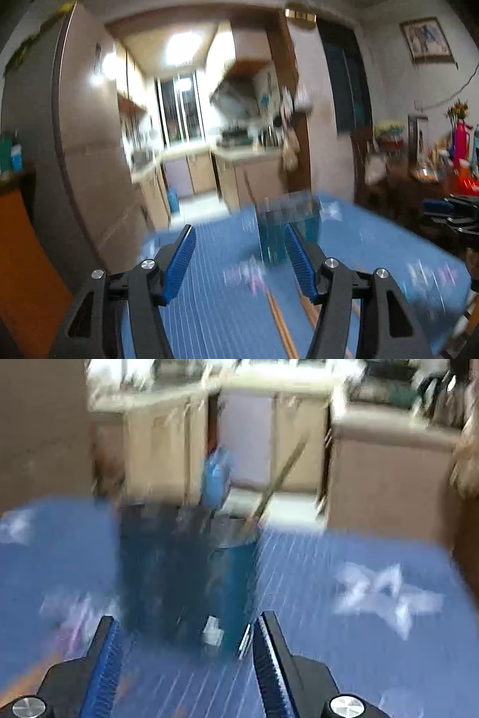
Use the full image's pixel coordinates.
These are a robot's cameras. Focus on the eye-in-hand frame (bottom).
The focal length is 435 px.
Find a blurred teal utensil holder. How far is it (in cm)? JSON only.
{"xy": [187, 574], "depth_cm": 37.4}
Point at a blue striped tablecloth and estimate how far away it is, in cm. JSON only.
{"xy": [362, 665], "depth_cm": 38.0}
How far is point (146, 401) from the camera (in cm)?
189.8
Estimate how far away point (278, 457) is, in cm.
296.7
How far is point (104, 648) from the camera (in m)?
0.101
